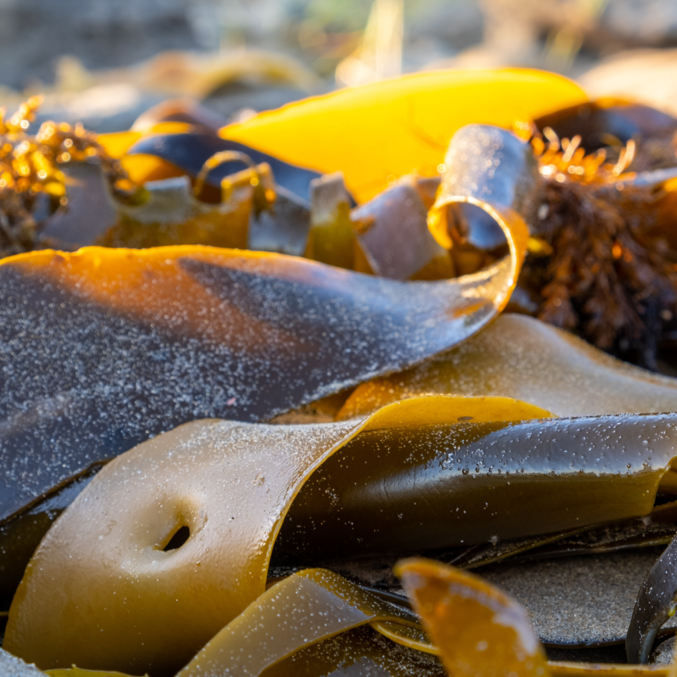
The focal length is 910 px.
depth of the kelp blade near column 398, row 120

50.6 centimetres

